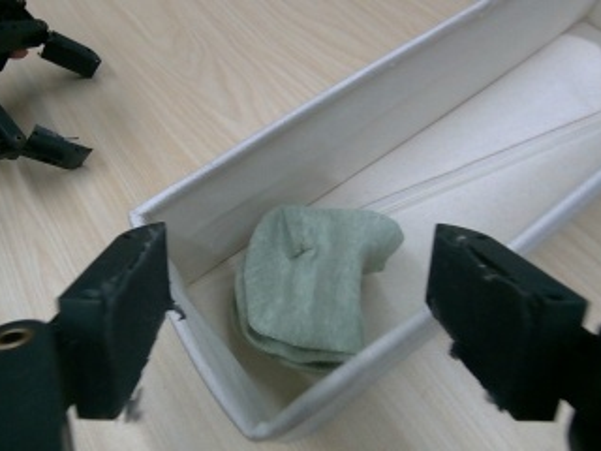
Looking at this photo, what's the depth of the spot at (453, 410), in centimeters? 23 cm.
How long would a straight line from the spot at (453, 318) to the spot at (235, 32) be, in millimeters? 343 mm.
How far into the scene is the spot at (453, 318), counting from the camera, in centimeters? 9 cm.
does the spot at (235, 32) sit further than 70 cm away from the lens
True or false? False.
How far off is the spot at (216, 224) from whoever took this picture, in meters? 0.21 m.
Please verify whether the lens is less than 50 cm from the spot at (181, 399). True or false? True.
